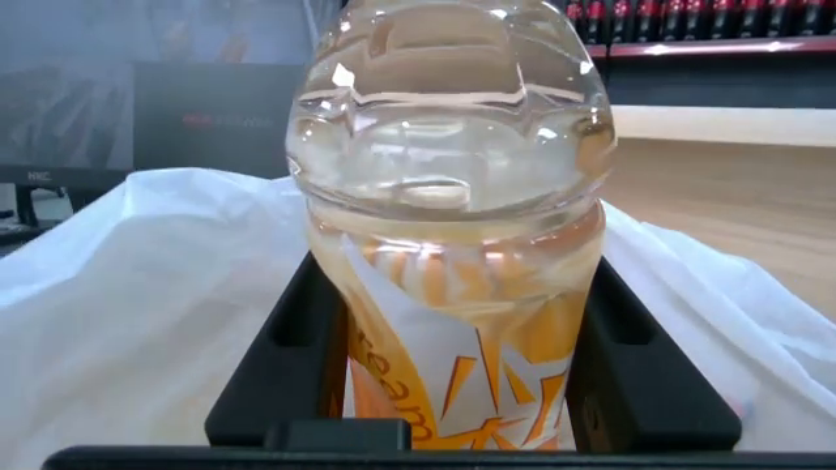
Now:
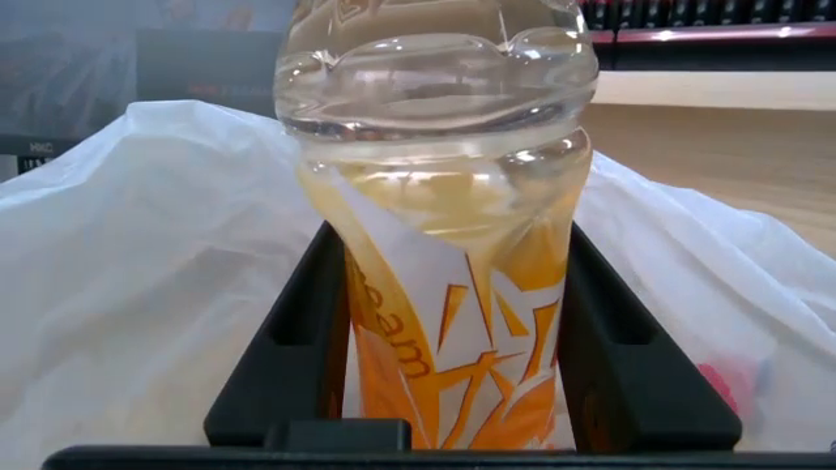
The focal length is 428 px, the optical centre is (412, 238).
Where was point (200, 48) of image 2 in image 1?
[197, 82]
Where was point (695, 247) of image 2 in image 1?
[682, 291]
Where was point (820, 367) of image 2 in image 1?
[802, 409]
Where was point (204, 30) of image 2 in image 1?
[201, 64]
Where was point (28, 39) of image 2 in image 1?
[25, 72]
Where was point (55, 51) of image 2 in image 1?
[52, 84]
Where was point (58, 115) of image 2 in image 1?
[54, 146]
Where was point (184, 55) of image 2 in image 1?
[181, 88]
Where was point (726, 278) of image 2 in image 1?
[712, 321]
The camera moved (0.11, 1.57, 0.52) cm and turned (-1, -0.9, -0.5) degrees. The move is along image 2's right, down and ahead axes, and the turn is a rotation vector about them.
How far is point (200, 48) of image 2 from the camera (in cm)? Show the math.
Same point in image 1: (197, 82)
Lens distortion: small
With the camera's turn undone = (197, 82) rotated by (1, 0.9, 0.5) degrees = (205, 73)
Shift in y = 73 - 48 = 25 px
Pixels from centre = 73 - 238 = -165 px
Depth = (focal length * move down - pixels from centre * move ahead) / shift = (428 * 1.57 - (-165) * 0.52) / 25 = (671.96 - (-85.8)) / 25 = 757.76 / 25 = 30.3 cm
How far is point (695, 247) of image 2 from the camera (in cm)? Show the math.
Same point in image 1: (682, 291)
Lens distortion: small
With the camera's turn undone = (682, 291) rotated by (1, 0.9, 0.5) degrees = (690, 286)
Shift in y = 286 - 247 = 39 px
Pixels from centre = 286 - 238 = 48 px
Depth = (focal length * move down - pixels from centre * move ahead) / shift = (428 * 1.57 - 48 * 0.52) / 39 = (671.96 - 24.96) / 39 = 647 / 39 = 16.6 cm
